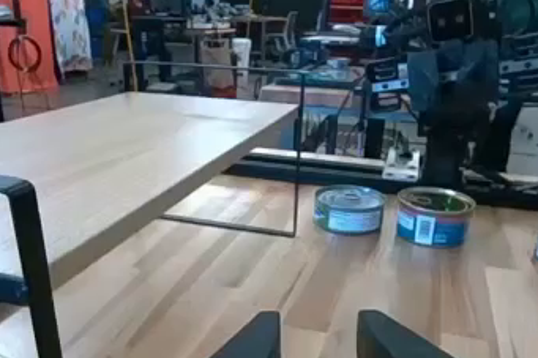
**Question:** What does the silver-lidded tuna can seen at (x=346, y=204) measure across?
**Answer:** 8 centimeters

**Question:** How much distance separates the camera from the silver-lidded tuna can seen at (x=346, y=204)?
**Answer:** 59 centimeters

